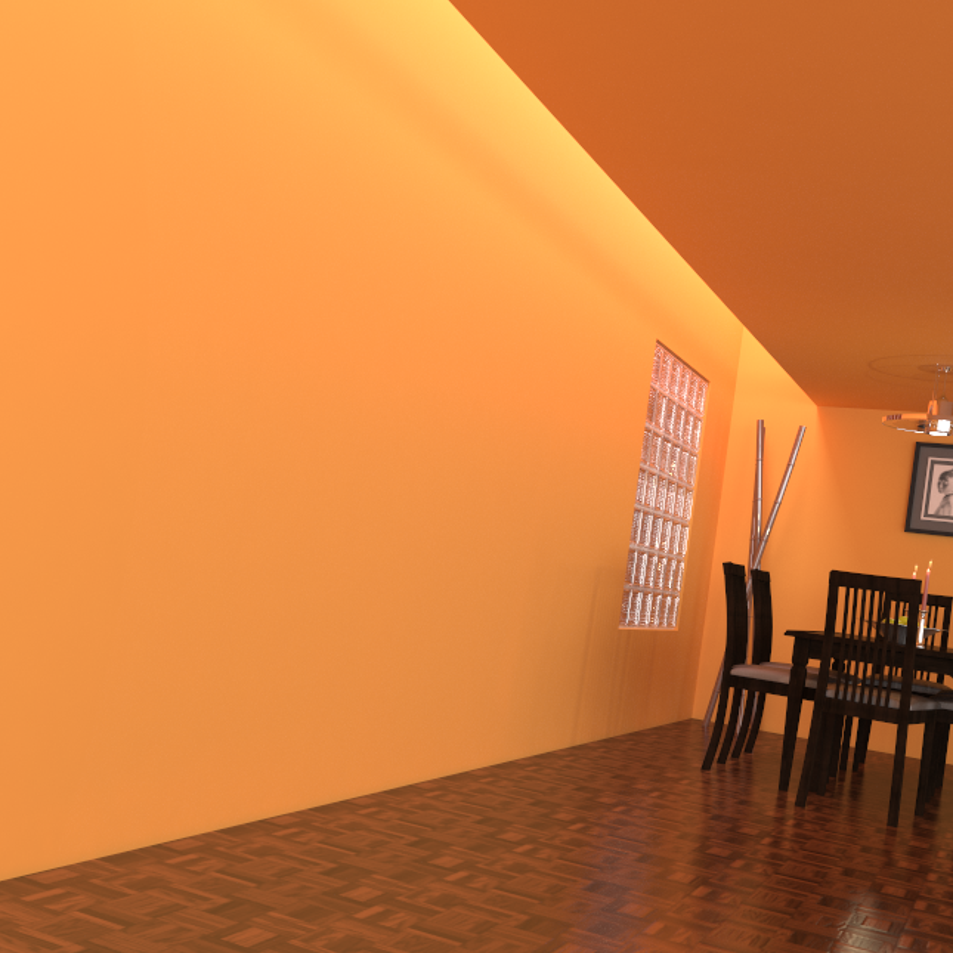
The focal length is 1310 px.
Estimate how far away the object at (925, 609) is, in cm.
478.9
